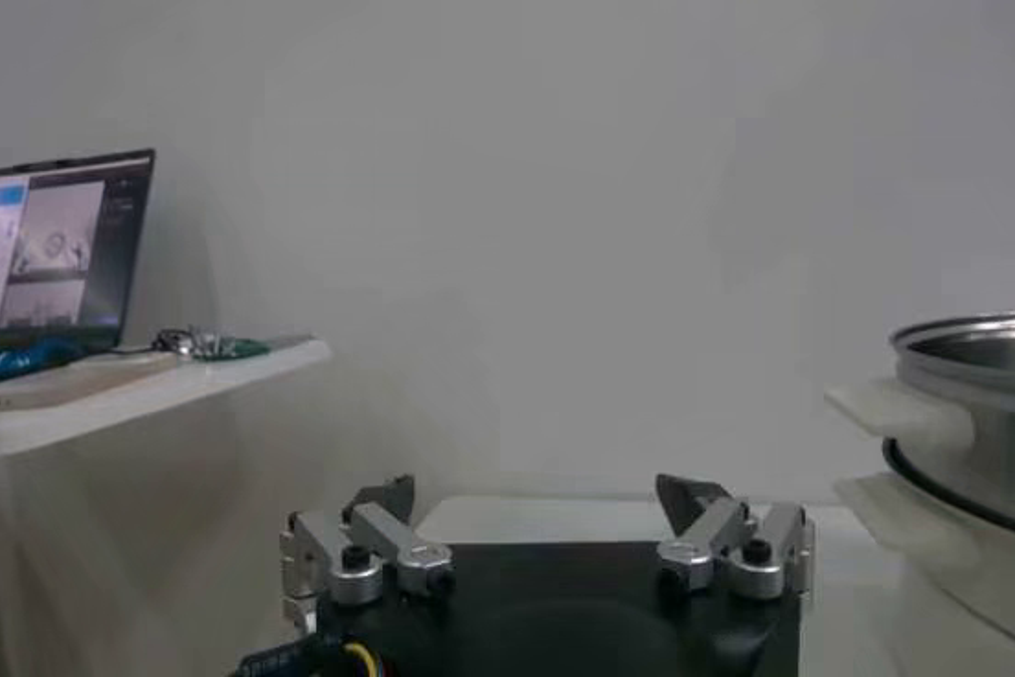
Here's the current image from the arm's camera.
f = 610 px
<question>Which one's further back, the laptop or the handle at pixel (901,414)? Reply in plain English.</question>
<answer>Seen from the camera, of the laptop and the handle at pixel (901,414) the further one is the laptop.</answer>
<question>Judging from the image, how far is the laptop at pixel (28,254) from the handle at pixel (901,414)? Reply in plain English.</question>
<answer>The straight-line distance between the laptop at pixel (28,254) and the handle at pixel (901,414) is 94.8 cm.</answer>
<question>Give an estimate of the overall length of the handle at pixel (901,414). Reply in plain English.</question>
<answer>The longest side of the handle at pixel (901,414) is approximately 8.0 cm.</answer>
